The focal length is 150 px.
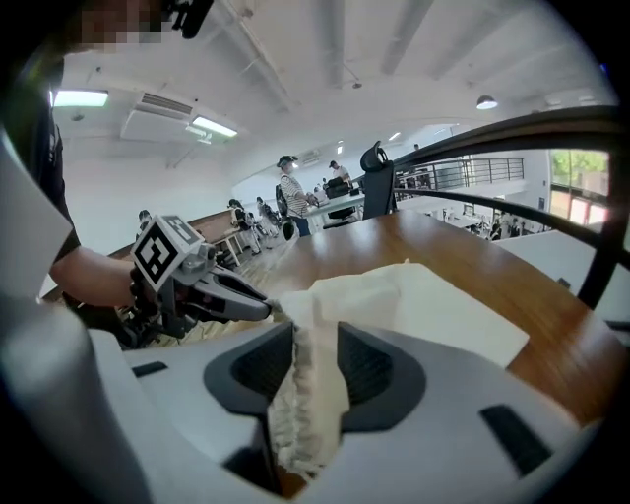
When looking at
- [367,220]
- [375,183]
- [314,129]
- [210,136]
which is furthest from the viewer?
[314,129]

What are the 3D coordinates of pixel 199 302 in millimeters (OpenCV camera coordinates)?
(-135, 63, 143)

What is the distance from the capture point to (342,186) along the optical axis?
2962mm

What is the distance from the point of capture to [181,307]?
0.455ft

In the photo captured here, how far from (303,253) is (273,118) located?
4.319m

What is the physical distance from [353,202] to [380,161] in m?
0.828

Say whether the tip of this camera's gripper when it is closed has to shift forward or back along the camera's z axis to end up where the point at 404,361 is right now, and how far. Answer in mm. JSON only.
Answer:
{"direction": "back", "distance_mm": 57}

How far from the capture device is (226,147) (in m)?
3.455

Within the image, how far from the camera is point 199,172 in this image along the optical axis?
3.050 meters

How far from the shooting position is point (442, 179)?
3.478 metres

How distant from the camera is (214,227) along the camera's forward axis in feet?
11.238

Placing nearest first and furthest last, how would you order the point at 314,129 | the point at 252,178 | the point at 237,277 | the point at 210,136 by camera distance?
the point at 237,277, the point at 210,136, the point at 314,129, the point at 252,178

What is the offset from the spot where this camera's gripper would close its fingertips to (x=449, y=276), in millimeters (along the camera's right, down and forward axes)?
(260, -2, 114)

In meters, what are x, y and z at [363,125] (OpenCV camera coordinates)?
(1.257, -3.174, 3.068)

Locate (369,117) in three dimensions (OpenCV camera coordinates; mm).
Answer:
(1397, -3347, 2924)

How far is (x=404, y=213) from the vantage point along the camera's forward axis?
636mm

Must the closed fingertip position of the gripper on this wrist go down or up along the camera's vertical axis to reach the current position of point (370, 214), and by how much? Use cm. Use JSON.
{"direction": "up", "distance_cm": 31.4}

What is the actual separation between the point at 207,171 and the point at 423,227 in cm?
483.5

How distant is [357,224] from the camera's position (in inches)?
27.15

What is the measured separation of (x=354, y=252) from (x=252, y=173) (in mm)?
4636

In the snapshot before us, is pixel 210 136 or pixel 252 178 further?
pixel 252 178

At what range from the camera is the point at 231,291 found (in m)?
0.166

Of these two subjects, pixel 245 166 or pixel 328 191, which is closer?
pixel 328 191

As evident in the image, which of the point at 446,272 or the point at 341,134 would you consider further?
the point at 341,134

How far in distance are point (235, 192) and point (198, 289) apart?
206.40 inches

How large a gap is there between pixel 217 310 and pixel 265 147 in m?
4.600

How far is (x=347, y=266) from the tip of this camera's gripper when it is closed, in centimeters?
29.2
